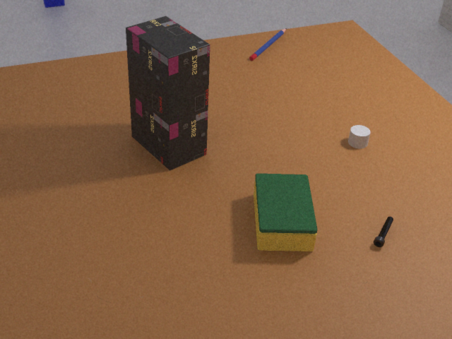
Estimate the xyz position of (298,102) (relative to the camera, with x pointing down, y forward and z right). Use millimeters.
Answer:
(-104, 999, 113)

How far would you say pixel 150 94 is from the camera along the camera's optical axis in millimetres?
815

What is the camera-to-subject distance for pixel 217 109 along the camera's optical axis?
0.975m

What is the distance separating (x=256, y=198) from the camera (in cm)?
78.0

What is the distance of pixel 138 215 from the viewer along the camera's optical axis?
0.781m

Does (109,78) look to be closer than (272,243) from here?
No

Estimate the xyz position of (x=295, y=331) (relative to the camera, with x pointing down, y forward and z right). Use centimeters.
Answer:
(16.6, 65.6, 7.1)

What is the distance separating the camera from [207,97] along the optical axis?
32.43 inches

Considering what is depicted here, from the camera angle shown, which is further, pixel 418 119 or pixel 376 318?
pixel 418 119

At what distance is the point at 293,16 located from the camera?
278.3 centimetres

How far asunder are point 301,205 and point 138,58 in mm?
275

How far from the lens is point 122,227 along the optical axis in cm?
76.4

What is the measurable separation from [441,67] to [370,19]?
45.5 cm

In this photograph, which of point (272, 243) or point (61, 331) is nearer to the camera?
point (61, 331)

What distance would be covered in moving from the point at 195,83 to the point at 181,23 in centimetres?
195.6

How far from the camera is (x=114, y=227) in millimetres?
763

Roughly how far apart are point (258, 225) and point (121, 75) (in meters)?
0.425
